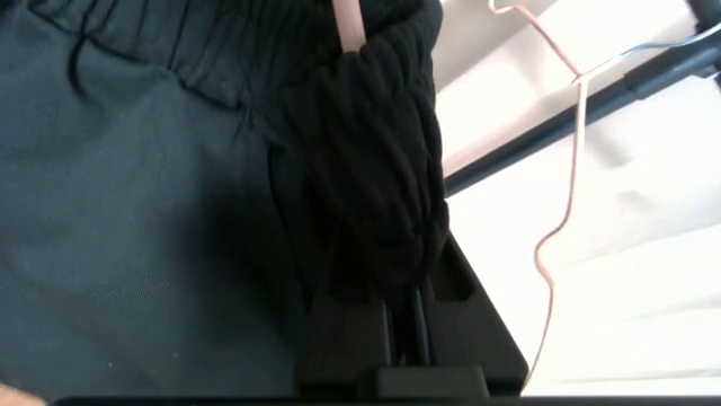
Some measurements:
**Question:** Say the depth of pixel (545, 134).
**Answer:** 34 centimeters

